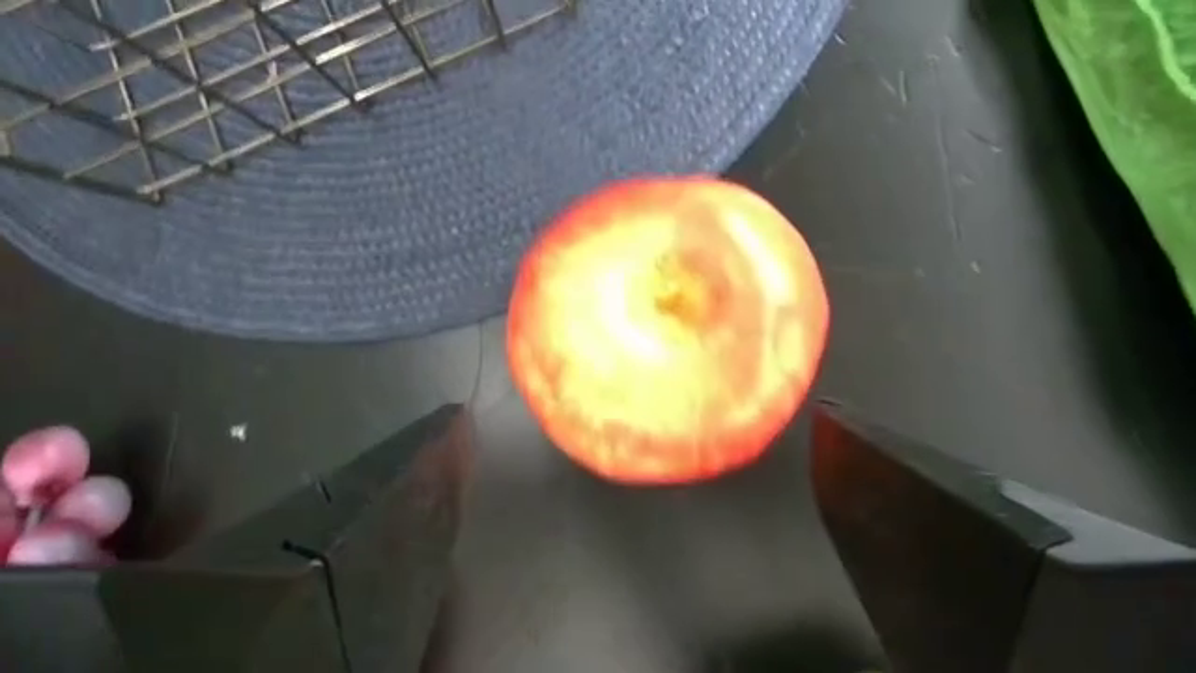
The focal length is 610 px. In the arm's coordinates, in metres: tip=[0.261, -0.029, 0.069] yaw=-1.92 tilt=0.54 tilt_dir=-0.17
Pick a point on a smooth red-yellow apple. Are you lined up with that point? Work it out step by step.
Smooth red-yellow apple: at (668, 326)
Spot straight below the gripper: (652, 436)
Gap right in the image ≈ 0.003 m
Gap up in the image ≈ 0.023 m
Image right, in the arm's axes = (cos(yaw), sin(yaw)) = (cos(-1.92), sin(-1.92)) = (-0.342, -0.940)
Image up, in the arm's axes = (-sin(yaw), cos(yaw)) = (0.940, -0.342)
Move = gap right × image right + gap up × image up = 0.003 × (-0.342, -0.940) + 0.023 × (0.940, -0.342) = (0.021, -0.011) m
Goal = tip + move = (0.261, -0.029) + (0.021, -0.011) = (0.282, -0.040) m
Distance to move = √(0.021² + (-0.011)²) = 0.024 m
Lined up (within 0.02 m)? 0.024 ≥ 0.02, so no
